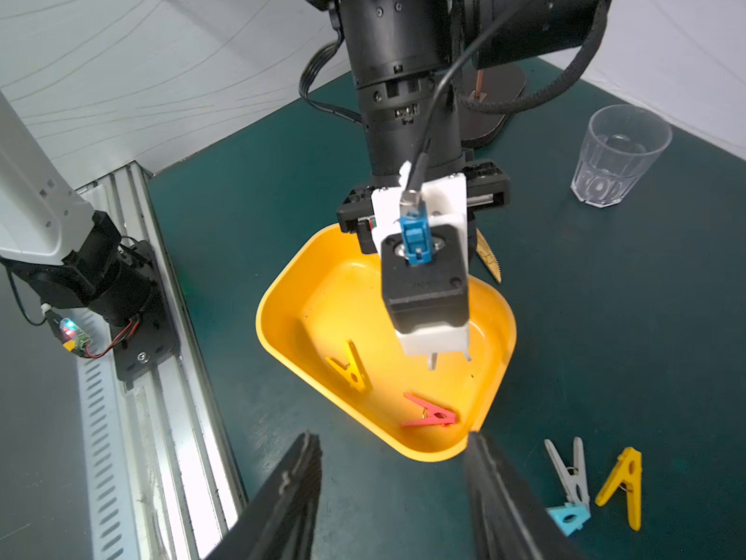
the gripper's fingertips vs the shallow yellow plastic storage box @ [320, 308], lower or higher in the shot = lower
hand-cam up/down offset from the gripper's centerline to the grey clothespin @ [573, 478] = 19.1 cm down
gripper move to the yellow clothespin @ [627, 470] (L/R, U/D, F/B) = 21.3 cm to the right, then 18.3 cm down, then 12.1 cm forward
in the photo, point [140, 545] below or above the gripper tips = below
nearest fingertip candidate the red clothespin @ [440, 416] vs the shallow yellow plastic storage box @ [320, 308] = the red clothespin
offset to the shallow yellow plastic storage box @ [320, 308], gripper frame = 8.3 cm to the left, then 12.9 cm down, then 28.5 cm forward
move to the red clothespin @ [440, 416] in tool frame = 5.6 cm to the right, then 18.1 cm down, then 17.3 cm forward
